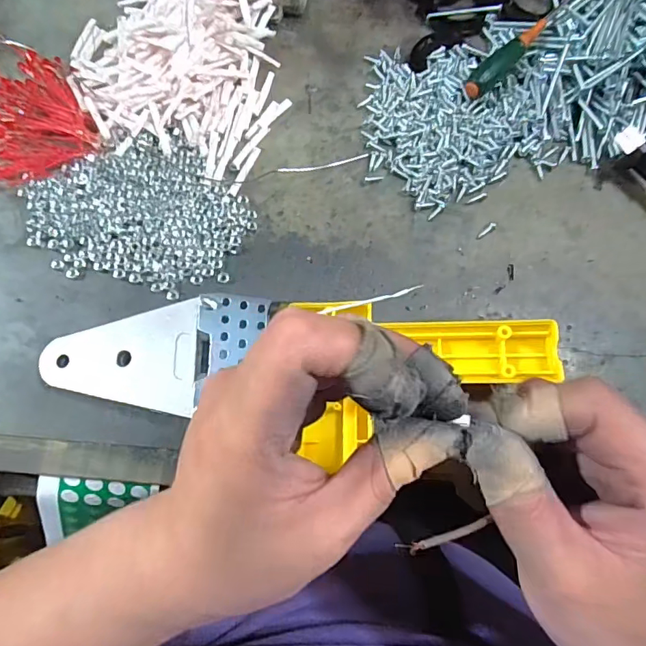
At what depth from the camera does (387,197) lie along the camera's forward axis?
31.9 centimetres

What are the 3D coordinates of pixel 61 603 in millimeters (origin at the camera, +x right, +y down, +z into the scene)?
(-99, 105, 185)

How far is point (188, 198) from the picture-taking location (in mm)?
309

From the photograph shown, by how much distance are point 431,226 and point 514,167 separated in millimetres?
75

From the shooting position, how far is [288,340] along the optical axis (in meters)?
0.128

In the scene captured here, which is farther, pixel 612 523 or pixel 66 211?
pixel 66 211

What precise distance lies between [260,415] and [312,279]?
184 mm

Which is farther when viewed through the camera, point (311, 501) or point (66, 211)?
point (66, 211)

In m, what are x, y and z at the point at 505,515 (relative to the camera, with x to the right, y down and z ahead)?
(0.060, 0.063, 0.160)

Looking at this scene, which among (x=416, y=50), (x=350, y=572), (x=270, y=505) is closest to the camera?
(x=270, y=505)

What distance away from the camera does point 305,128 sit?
33.1 centimetres

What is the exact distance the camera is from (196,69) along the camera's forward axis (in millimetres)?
318

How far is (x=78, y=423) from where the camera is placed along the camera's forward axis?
0.914 feet

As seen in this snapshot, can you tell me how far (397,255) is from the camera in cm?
31.1

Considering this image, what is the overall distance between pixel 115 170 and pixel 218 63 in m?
0.103

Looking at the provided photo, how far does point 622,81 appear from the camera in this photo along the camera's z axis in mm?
320

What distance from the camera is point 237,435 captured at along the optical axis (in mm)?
135

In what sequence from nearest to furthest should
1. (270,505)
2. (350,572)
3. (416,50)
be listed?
(270,505)
(350,572)
(416,50)

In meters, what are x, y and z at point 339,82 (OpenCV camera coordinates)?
(0.012, -0.175, 0.341)

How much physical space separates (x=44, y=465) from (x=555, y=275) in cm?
33.1

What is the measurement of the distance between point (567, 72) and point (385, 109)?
13.1 centimetres

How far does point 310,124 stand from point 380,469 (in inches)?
10.10
